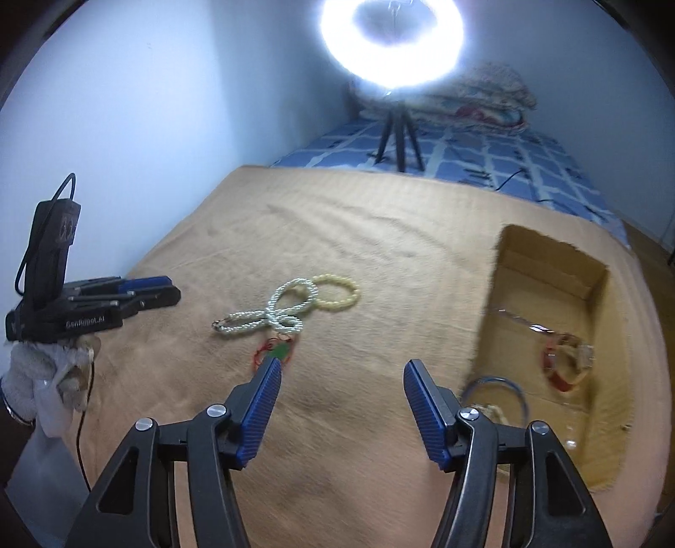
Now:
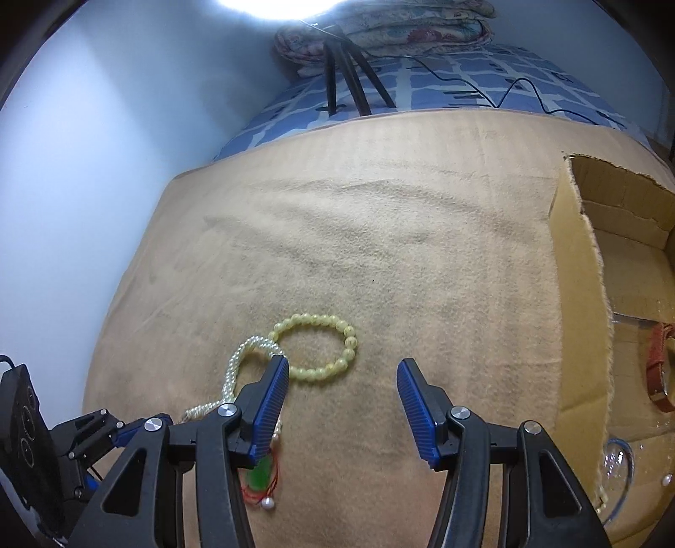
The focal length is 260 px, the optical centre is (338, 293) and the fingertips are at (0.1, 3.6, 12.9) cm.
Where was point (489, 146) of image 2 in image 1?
[474, 214]
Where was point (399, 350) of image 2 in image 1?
[381, 302]
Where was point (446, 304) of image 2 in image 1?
[413, 288]
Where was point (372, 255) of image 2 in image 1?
[379, 256]
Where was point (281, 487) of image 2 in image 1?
[291, 363]
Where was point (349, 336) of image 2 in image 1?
[357, 289]
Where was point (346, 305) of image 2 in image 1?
[358, 276]
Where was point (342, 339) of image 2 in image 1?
[351, 291]
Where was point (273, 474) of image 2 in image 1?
[288, 355]
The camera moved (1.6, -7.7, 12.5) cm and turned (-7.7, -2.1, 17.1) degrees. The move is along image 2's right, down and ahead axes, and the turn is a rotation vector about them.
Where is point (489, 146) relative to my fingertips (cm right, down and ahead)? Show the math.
In image 1: (474, 214)
Lens distortion: too large to triangulate
Depth by eye: about 21.0 cm
Right of the camera: about 16.0 cm
Down from the camera: about -15.6 cm
Offset = (right, down, depth) - fingertips = (16.0, -15.6, 21.0) - (0.1, 3.6, 12.9) = (15.9, -19.2, 8.1) cm
Between the fingers? no
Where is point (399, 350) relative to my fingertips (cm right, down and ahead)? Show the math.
In image 1: (381, 302)
Lens distortion: small
Corrected for the turn = (381, 302) rotated by (7.7, 2.1, -17.1) degrees = (387, 253)
Parallax in y = 253 - 350 = -97 px
Pixels from centre = 253 - 293 = -40 px
Depth = (focal length * move down - pixels from centre * move ahead) / parallax = (260 * (-7.7) - (-40) * 12.5) / (-97) = (-2002 - (-500)) / (-97) = -1502 / (-97) = 15.5 cm
Right of the camera = (x - centre x) * depth / focal length = (399 - 338) * 15.5 / 260 = 3.6 cm
Down from the camera = (y - centre y) * depth / focal length = (350 - 293) * 15.5 / 260 = 3.4 cm
Offset = (right, down, depth) - fingertips = (3.6, 3.4, 15.5) - (0.1, 3.6, 12.9) = (3.5, -0.2, 2.6) cm
Between the fingers? no
